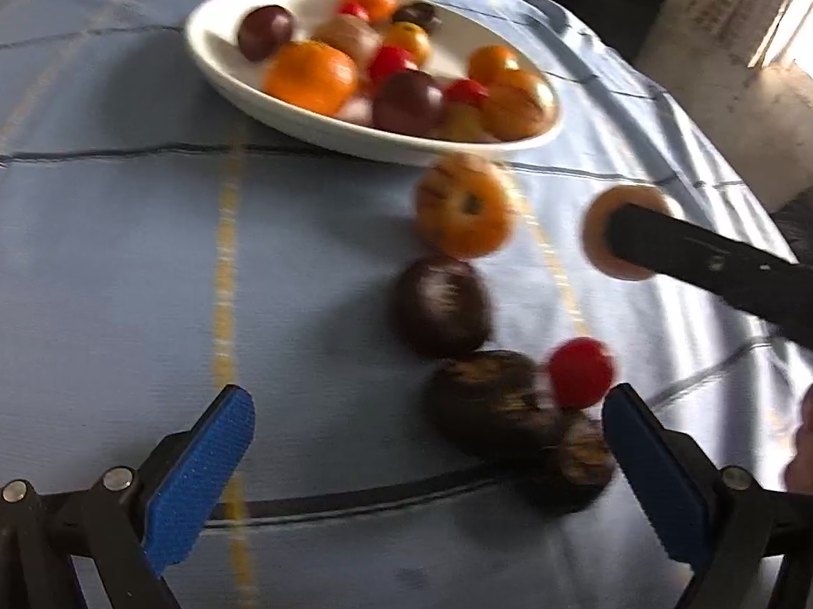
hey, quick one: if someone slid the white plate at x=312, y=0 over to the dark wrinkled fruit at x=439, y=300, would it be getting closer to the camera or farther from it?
Closer

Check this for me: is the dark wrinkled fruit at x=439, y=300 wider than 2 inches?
No

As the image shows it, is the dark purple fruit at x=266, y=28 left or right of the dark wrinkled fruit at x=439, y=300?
Left

